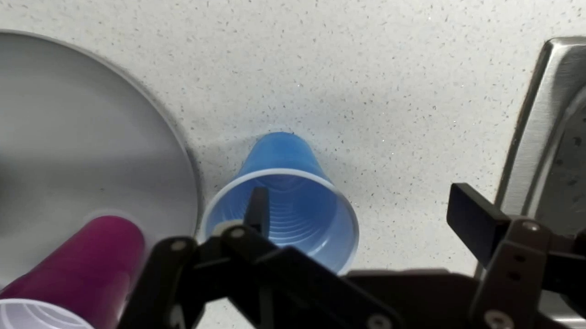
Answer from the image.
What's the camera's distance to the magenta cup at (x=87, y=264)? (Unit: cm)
25.1
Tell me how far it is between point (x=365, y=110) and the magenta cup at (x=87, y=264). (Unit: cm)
25.2
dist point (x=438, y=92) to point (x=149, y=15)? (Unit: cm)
24.1
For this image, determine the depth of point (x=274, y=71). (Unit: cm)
27.4
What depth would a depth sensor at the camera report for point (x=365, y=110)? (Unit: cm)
28.9
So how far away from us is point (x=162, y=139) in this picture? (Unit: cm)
28.9
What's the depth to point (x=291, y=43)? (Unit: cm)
26.7
